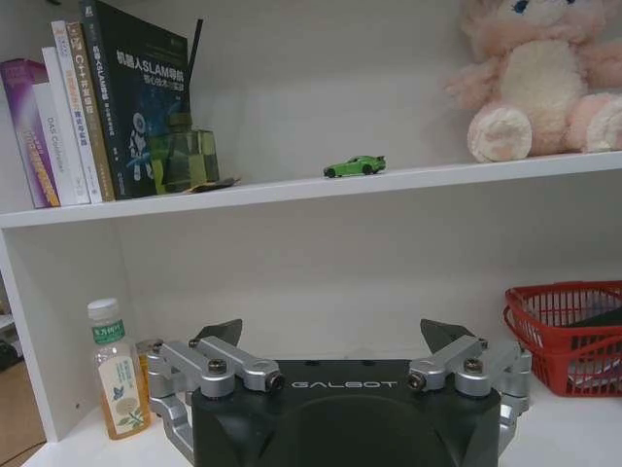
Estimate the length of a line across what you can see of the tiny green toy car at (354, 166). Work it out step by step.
Physical span ≈ 8.1 cm
Opposite edges: (324, 169), (386, 163)
Apparent span = √((386 - 324)² + (169 - 163)²) = 62 px
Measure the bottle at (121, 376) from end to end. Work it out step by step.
Physical span ≈ 20.8 cm
Opposite edges: (109, 298), (131, 435)
Apparent span = √((131 - 109)² + (435 - 298)²) = 139 px
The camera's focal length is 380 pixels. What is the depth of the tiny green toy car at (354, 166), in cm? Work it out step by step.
Distance = focal length × physical span / apparent span = 380 × 8.1 / 62 = 49.6 cm
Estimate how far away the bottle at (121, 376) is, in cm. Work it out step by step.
Distance = focal length × physical span / apparent span = 380 × 20.8 / 139 = 56.9 cm
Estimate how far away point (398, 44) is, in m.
0.626
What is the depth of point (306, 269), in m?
0.722
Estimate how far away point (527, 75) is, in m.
0.503
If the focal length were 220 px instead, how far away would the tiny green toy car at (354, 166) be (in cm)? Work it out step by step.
Distance = focal length × physical span / apparent span = 220 × 8.1 / 62 = 28.7 cm
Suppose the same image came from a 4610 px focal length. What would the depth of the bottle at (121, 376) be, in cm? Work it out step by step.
Distance = focal length × physical span / apparent span = 4610 × 20.8 / 139 = 689.8 cm
